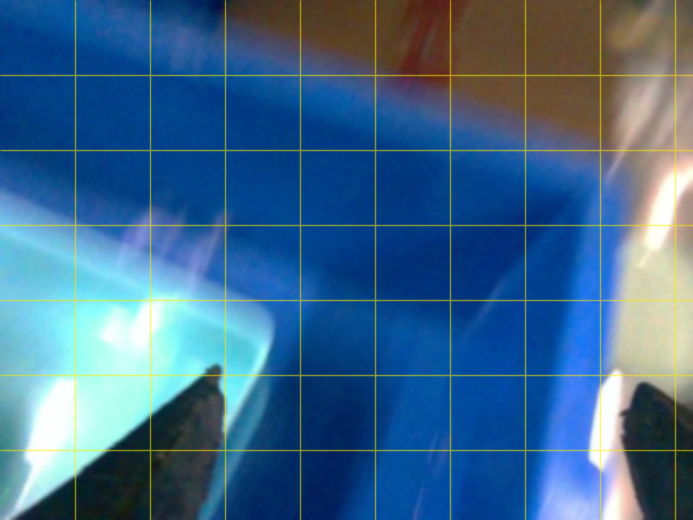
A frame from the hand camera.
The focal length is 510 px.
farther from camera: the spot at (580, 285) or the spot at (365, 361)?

the spot at (365, 361)

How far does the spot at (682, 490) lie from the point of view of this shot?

about 7.9 centimeters

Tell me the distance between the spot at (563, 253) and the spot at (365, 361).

about 16.6 centimeters

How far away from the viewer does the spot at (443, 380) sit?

about 33.6 centimeters

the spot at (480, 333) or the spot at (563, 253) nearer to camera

the spot at (563, 253)

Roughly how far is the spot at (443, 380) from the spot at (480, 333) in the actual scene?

about 4.4 centimeters

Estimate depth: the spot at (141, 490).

about 7.1 centimeters

